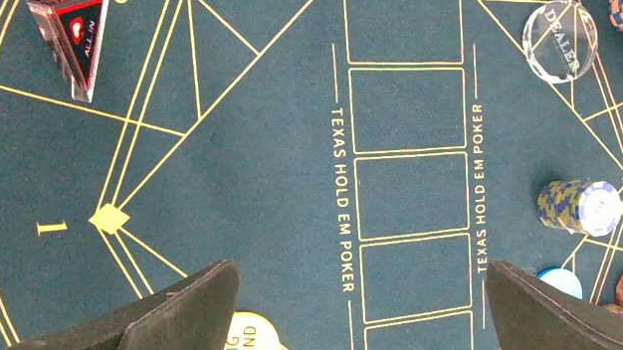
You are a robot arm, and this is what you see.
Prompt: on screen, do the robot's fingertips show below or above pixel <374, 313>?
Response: Above.

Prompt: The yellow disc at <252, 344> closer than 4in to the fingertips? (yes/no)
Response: No.

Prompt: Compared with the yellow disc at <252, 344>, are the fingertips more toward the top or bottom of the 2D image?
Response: Top.

